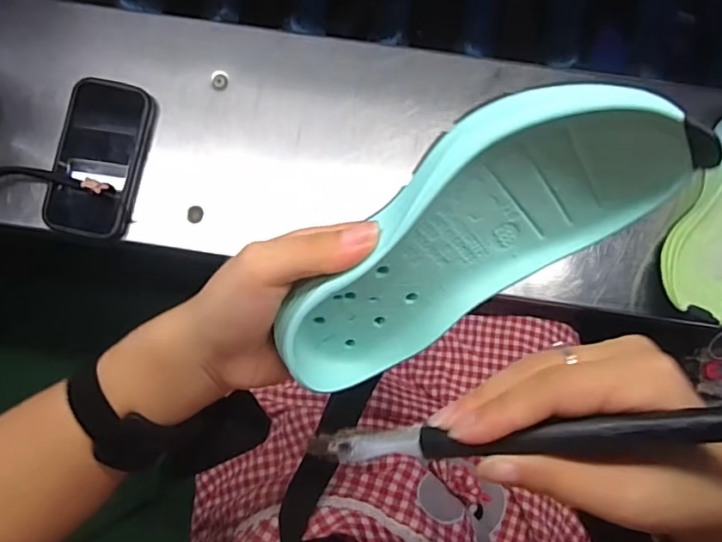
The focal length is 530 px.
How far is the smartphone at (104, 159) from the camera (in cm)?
51.9
